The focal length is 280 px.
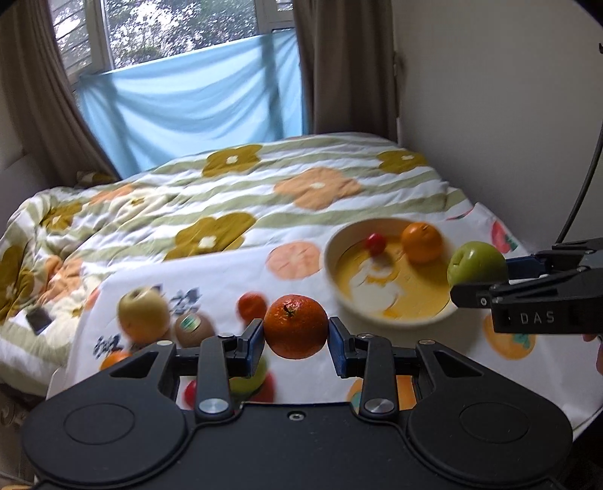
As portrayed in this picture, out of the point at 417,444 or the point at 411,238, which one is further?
the point at 411,238

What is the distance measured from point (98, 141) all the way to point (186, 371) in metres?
1.794

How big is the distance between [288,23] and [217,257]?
147.3 centimetres

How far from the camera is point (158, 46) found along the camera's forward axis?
1.059m

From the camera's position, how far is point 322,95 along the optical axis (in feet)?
4.239

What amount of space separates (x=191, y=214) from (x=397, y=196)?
69.0 centimetres

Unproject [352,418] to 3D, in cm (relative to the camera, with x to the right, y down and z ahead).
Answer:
(1.3, 3.7, 5.9)

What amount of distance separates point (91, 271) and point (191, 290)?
0.644 m

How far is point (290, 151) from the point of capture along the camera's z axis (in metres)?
1.157

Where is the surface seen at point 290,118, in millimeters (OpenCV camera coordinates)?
(-40, -844, 1511)

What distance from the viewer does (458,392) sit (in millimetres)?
61

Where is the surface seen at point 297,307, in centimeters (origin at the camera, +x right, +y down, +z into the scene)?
(0.0, 2.2, 13.7)

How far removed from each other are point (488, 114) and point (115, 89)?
71.98 inches

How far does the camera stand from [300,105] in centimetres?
146.9

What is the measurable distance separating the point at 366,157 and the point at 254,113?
76.0 centimetres

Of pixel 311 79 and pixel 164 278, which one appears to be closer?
pixel 164 278

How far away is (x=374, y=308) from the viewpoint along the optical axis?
0.328 meters

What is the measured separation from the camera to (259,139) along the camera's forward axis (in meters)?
1.552

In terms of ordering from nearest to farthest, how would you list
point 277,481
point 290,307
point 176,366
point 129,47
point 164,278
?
point 277,481 → point 176,366 → point 290,307 → point 164,278 → point 129,47

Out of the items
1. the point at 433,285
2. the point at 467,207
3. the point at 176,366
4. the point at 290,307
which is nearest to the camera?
the point at 176,366

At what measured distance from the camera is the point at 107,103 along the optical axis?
116.2 cm

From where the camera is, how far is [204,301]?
36.9 centimetres

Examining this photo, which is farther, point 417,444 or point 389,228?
point 389,228
